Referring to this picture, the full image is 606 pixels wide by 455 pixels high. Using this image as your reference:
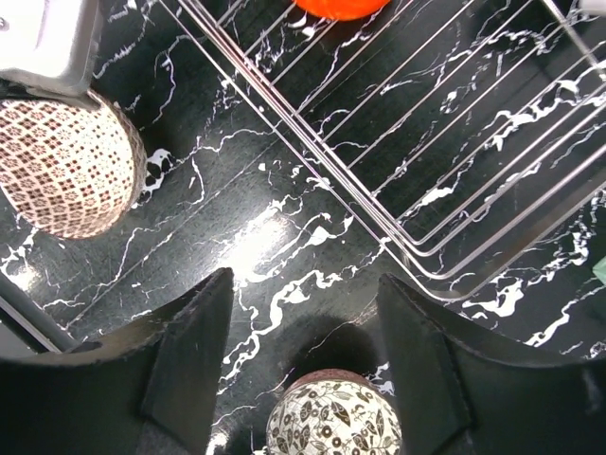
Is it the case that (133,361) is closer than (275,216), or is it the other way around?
(133,361)

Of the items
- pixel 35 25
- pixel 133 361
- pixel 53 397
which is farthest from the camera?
pixel 35 25

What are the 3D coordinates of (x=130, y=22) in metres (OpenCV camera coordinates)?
(-0.147, -0.174, 0.306)

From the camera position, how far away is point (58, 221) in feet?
0.95

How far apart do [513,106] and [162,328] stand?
1.100ft

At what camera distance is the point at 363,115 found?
1.043 ft

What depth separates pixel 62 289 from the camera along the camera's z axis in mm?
356

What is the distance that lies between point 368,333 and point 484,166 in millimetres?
186

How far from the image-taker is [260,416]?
1.249ft

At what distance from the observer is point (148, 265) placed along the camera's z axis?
350mm

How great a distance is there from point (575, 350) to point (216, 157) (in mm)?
389

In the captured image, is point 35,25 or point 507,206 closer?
point 35,25

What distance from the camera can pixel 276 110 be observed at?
0.32m

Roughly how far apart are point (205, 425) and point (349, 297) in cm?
24.3

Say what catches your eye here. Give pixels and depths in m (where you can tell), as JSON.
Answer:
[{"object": "dish rack", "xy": [426, 143], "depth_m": 0.322}, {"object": "pinkish net-patterned bowl", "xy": [66, 166]}, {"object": "leaf-patterned bowl", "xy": [330, 422], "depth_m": 0.364}, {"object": "orange-red bowl", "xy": [342, 8]}]

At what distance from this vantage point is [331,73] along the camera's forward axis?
12.26 inches

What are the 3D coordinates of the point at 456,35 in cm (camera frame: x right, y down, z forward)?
(12.4, -16.2, 30.4)

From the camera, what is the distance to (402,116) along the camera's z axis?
1.041 ft
